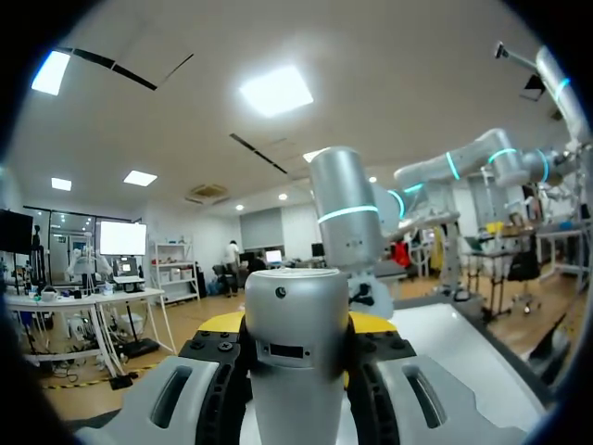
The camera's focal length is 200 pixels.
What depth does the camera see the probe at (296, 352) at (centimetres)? 7.0 cm
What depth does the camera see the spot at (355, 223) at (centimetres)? 26.7 cm
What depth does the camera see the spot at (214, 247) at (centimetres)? 524.1 cm
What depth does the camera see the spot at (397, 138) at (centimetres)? 275.0 cm
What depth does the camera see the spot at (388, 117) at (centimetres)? 221.2 cm
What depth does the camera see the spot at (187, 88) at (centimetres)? 133.4 cm
